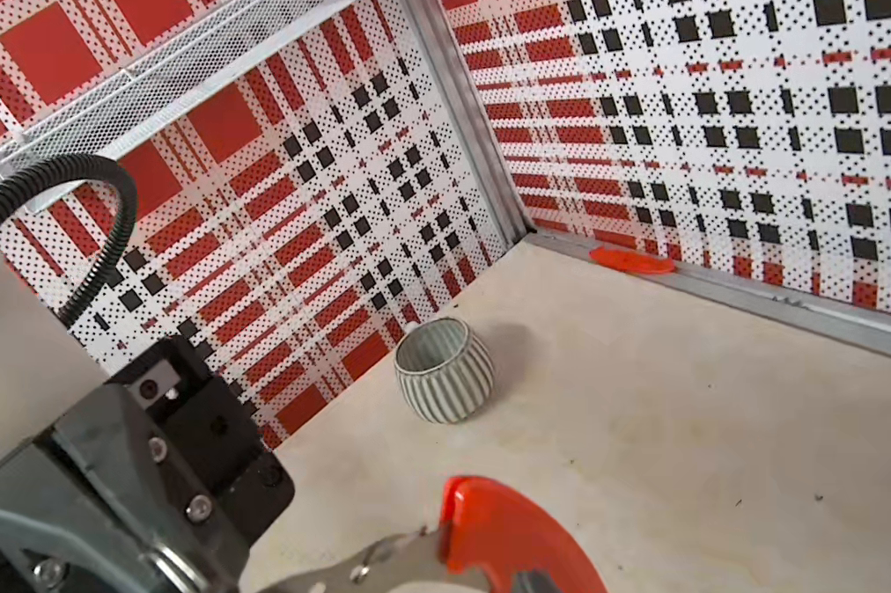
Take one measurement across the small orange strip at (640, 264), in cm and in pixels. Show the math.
True span ≈ 10.2 cm
Edges: (589, 254), (676, 271)
Span in the image = √((676 - 589)² + (271 - 254)²) = 89 px
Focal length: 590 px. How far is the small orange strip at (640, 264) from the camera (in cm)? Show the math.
Distance = focal length × true span / span in the image = 590 × 10.2 / 89 = 67.6 cm
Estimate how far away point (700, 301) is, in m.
0.594
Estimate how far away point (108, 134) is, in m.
0.612
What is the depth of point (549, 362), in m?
0.630
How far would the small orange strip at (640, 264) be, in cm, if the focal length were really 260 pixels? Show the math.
Distance = focal length × true span / span in the image = 260 × 10.2 / 89 = 29.8 cm
